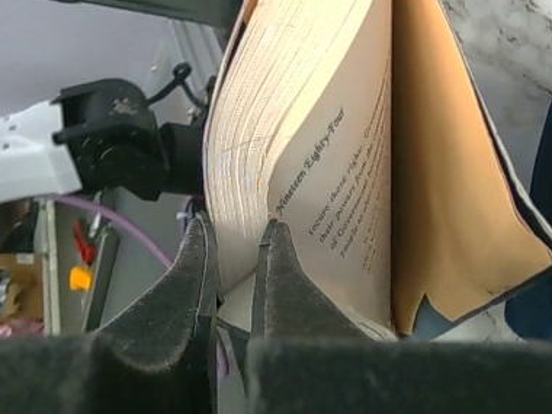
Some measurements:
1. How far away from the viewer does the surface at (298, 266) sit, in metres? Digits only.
0.109
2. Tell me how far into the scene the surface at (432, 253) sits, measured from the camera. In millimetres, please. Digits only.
177
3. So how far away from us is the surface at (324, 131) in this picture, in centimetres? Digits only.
14.5
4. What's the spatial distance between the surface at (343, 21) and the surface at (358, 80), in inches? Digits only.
0.6
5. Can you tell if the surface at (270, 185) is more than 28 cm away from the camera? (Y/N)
N.
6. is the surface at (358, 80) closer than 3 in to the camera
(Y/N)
N.
